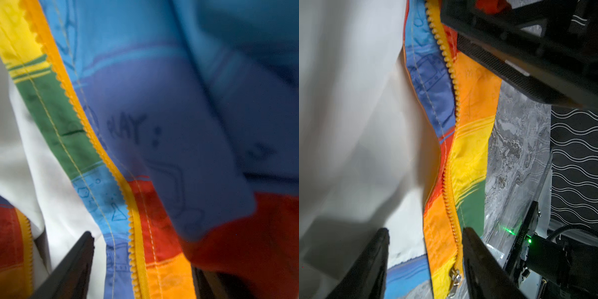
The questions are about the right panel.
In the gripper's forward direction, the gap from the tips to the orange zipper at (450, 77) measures 6 centimeters.
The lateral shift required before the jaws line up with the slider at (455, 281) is 3 centimeters to the right.
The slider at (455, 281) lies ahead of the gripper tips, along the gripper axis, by 3 centimeters.
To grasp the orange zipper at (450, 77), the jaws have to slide right.
